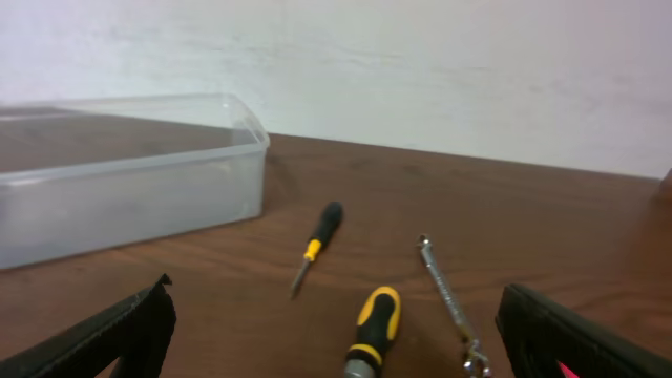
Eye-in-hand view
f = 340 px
Query: If your eyes travel down the frame, which of the yellow-handled screwdriver seen at <332, 214> or the fat yellow-and-black handle seen at <381, 310> is the final one they meet?
Result: The fat yellow-and-black handle.
Query: If you swept your eyes up from the bottom edge of the picture, which of the yellow-handled screwdriver seen at <332, 214> or the wrench seen at <475, 357> would you come to first?
Result: The wrench.
